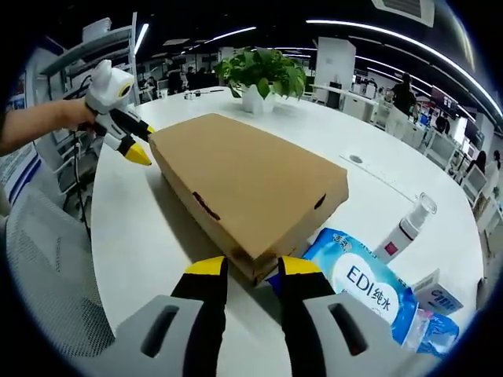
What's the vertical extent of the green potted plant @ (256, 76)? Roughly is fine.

I'd say 25 centimetres.

